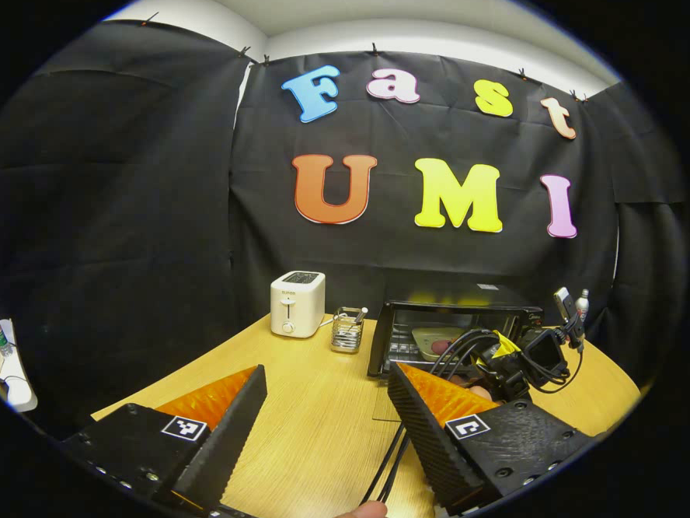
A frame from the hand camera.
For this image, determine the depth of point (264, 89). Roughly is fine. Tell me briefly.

Maybe 790 millimetres.

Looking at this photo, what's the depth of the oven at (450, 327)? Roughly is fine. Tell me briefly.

518 millimetres or so.

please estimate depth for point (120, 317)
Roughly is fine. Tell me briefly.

It's roughly 452 millimetres from the lens.

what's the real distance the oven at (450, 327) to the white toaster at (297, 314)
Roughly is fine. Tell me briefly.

I get 354 millimetres.

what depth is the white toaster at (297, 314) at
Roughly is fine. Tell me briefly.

547 millimetres, roughly.

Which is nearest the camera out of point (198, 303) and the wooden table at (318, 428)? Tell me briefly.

That would be the wooden table at (318, 428).

